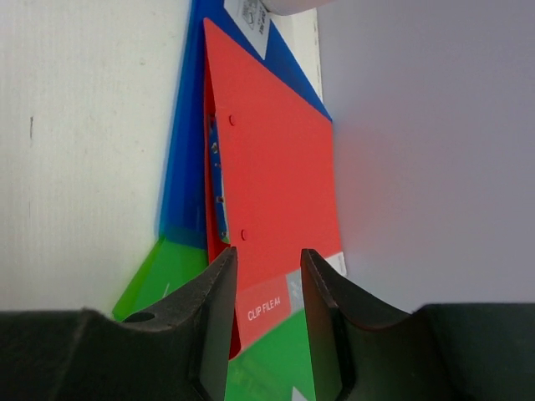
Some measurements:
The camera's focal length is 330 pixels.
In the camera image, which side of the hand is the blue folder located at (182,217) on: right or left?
Left
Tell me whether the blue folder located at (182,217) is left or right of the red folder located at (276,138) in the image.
Left
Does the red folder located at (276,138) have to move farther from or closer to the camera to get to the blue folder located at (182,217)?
Closer
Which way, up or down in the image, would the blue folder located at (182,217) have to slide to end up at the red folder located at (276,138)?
Up
